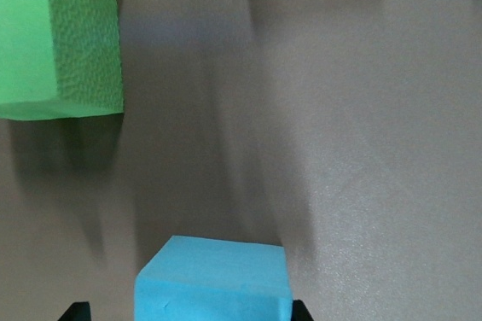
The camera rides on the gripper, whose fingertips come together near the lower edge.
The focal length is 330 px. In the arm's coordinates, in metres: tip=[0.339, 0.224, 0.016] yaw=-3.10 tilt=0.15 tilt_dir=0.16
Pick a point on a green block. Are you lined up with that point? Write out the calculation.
Green block: at (27, 50)
Going straight down, the gripper lands at: (189, 306)
Offset right in the image ≈ -0.049 m
Offset up in the image ≈ 0.115 m
Image right, in the arm's axes = (cos(yaw), sin(yaw)) = (cos(-3.10), sin(-3.10)) = (-0.999, -0.042)
Image up, in the arm's axes = (-sin(yaw), cos(yaw)) = (0.042, -0.999)
Move = offset right × image right + offset up × image up = -0.049 × (-0.999, -0.042) + 0.115 × (0.042, -0.999) = (0.054, -0.113) m
New position = tip + move = (0.339, 0.224) + (0.054, -0.113) = (0.393, 0.111) m
Length of the move = √(0.054² + (-0.113)²) = 0.125 m
Lined up (within 0.02 m)? 0.125 ≥ 0.02, so no
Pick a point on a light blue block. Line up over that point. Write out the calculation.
Light blue block: at (213, 300)
Going straight down, the gripper lands at: (189, 306)
Offset right in the image ≈ 0.017 m
Offset up in the image ≈ 0.021 m
Image right, in the arm's axes = (cos(yaw), sin(yaw)) = (cos(-3.10), sin(-3.10)) = (-0.999, -0.042)
Image up, in the arm's axes = (-sin(yaw), cos(yaw)) = (0.042, -0.999)
Move = offset right × image right + offset up × image up = 0.017 × (-0.999, -0.042) + 0.021 × (0.042, -0.999) = (-0.016, -0.022) m
New position = tip + move = (0.339, 0.224) + (-0.016, -0.022) = (0.323, 0.202) m
Length of the move = √((-0.016)² + (-0.022)²) = 0.027 m
Lined up before moving (within 0.02 m)? 0.027 ≥ 0.02, so no
